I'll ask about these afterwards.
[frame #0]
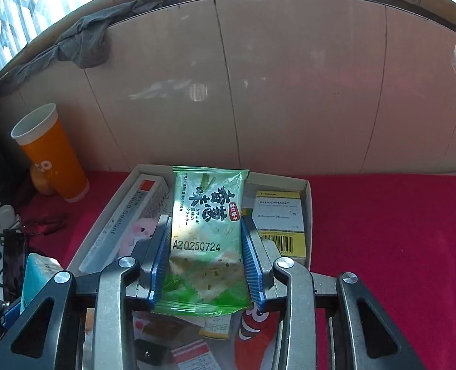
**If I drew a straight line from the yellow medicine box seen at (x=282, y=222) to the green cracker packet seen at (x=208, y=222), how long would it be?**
Around 12.3 cm, point to point.

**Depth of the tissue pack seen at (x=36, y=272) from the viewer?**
About 8.3 cm from the camera.

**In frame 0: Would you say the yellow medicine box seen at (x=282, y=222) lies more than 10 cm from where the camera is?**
Yes

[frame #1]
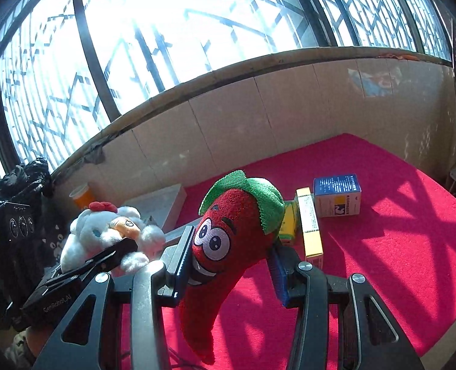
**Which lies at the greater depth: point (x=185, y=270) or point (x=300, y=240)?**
The more distant is point (x=300, y=240).

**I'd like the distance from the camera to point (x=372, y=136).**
Roughly 54.7 cm from the viewpoint.

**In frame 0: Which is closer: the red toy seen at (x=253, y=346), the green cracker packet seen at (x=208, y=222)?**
The green cracker packet.

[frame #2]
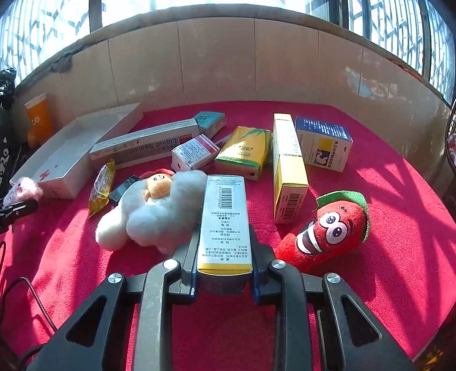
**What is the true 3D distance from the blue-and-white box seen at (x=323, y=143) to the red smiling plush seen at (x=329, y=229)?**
Straight line: 13.9 cm.

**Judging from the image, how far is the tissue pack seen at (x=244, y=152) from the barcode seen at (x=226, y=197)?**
Roughly 11.8 cm.

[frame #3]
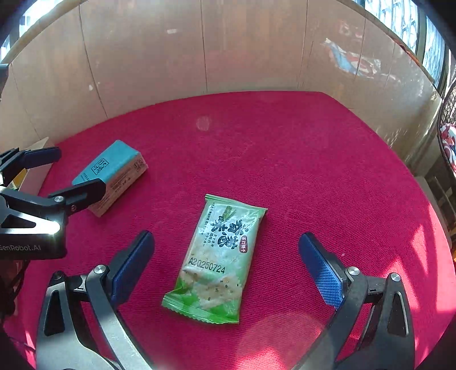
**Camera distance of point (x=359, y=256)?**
Roughly 10.6 cm from the viewpoint.

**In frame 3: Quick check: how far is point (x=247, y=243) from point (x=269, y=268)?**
2.5 cm or so.

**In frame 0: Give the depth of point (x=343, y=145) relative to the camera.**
It's about 27.8 cm away.

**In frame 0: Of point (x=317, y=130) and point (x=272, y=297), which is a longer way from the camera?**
Looks like point (x=317, y=130).

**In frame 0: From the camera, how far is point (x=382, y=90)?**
21.0 cm, roughly.

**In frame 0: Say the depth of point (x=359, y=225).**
It's 24.8 cm away.

